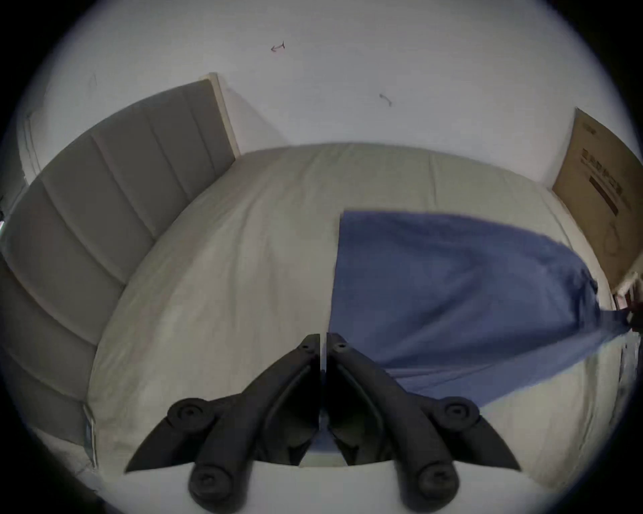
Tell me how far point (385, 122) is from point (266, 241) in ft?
1.910

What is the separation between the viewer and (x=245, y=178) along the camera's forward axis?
498 mm

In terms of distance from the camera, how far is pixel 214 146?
533mm

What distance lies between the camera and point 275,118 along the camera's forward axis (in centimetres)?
57.8

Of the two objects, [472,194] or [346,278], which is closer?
[346,278]

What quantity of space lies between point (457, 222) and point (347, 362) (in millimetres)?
339

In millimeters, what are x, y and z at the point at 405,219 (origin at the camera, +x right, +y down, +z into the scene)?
(144, -67, 304)

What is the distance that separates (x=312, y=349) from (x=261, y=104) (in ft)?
2.596

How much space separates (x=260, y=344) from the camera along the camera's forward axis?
0.196 metres

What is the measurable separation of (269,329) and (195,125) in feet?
2.143

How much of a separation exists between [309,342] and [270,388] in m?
0.039

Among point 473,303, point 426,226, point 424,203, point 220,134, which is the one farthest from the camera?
point 220,134

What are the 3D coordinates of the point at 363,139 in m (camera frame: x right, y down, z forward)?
(0.149, -0.428, 0.593)

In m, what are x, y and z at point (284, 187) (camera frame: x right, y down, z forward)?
(-0.087, -0.165, 0.420)

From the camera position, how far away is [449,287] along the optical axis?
0.697 ft

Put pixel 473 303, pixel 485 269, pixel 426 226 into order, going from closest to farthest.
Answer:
pixel 473 303, pixel 485 269, pixel 426 226

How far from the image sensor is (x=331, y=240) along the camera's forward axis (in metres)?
0.288

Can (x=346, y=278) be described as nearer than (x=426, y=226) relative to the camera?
Yes

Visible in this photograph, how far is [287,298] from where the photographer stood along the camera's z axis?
0.232m

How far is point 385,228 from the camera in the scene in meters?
0.295

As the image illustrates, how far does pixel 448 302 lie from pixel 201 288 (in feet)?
1.145

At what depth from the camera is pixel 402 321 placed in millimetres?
196
